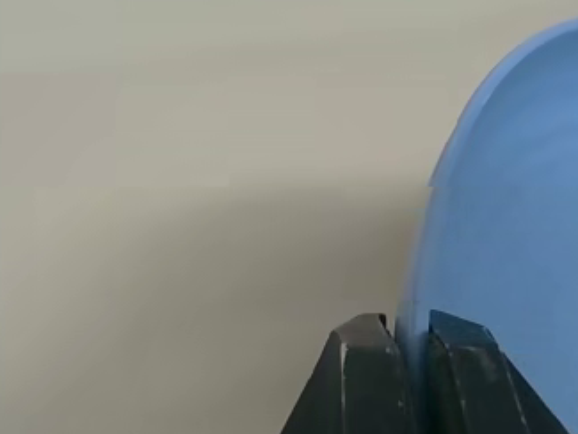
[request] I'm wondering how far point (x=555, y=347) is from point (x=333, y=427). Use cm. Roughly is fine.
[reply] 7 centimetres
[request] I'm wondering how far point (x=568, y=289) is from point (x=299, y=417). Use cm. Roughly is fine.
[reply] 8 centimetres
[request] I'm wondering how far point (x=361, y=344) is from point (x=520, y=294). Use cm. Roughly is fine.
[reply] 6 centimetres
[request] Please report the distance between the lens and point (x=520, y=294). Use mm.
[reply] 129 millimetres
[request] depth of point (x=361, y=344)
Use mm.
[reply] 81 millimetres
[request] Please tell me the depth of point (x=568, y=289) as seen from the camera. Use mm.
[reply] 136 millimetres
